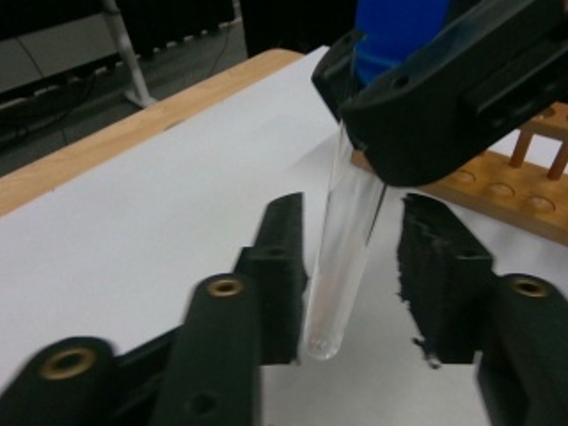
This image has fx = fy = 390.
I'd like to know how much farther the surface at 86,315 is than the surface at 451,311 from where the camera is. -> 18.7cm
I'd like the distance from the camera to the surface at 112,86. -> 198.5cm
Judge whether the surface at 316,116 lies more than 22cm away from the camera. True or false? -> True
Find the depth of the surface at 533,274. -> 24.7cm
